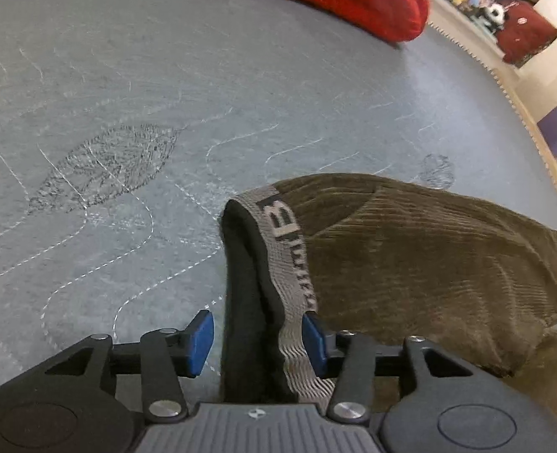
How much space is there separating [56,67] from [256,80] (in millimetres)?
243

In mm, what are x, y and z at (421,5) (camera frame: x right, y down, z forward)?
(336, -508, 525)

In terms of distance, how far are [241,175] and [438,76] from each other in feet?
2.382

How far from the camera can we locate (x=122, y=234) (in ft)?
0.695

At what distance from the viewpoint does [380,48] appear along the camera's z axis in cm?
60.1

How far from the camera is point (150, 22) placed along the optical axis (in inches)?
13.45

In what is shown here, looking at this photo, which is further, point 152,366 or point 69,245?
point 69,245

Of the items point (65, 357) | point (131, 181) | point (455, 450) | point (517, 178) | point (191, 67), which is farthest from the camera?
point (517, 178)

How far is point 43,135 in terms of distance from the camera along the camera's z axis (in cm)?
21.5

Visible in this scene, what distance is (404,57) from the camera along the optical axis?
0.638 metres

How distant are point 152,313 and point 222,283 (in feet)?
0.188

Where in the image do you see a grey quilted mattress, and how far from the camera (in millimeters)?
(100, 86), 262 millimeters

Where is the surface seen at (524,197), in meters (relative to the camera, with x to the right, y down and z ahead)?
(0.636, -0.084, 0.615)

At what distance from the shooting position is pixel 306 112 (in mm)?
363

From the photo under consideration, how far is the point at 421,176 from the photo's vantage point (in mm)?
407

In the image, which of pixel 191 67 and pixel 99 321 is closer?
pixel 99 321

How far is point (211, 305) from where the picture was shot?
8.49 inches

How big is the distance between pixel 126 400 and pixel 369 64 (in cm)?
61.2
